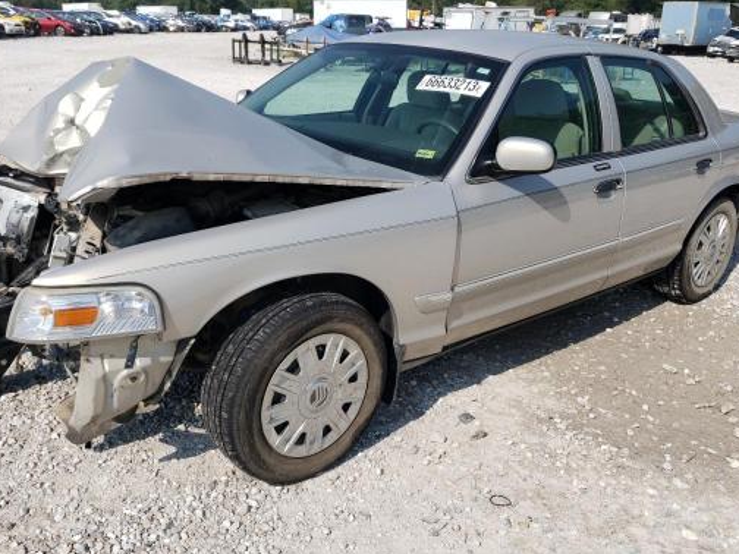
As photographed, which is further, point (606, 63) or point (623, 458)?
point (606, 63)

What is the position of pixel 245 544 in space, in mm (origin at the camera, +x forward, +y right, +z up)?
(2782, -454, -981)

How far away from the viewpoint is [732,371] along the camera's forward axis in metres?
4.33

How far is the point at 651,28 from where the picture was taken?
46.7 metres

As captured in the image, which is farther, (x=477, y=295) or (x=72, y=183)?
(x=477, y=295)

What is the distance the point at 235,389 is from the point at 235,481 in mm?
546

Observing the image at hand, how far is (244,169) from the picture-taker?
2826 mm

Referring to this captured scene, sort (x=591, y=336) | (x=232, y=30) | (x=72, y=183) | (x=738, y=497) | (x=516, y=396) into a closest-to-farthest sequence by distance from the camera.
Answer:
(x=72, y=183) < (x=738, y=497) < (x=516, y=396) < (x=591, y=336) < (x=232, y=30)

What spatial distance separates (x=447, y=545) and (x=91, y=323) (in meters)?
1.52

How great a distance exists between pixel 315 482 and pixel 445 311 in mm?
930

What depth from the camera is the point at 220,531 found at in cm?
284

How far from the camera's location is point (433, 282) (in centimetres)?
327

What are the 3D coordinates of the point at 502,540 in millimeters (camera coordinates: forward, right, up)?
(2895, 503, -998)

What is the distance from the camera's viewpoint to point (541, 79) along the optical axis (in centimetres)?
373

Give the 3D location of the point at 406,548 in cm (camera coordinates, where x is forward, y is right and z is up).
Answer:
(282, 14, -101)

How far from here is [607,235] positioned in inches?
160

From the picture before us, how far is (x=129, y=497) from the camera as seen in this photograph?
2980 millimetres

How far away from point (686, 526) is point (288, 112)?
9.03ft

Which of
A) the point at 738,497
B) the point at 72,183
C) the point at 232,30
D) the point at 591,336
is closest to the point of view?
the point at 72,183

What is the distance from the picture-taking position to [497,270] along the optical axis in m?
3.55

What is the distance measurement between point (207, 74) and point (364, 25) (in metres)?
18.5

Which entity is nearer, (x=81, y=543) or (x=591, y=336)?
(x=81, y=543)

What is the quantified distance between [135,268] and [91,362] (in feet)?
1.21
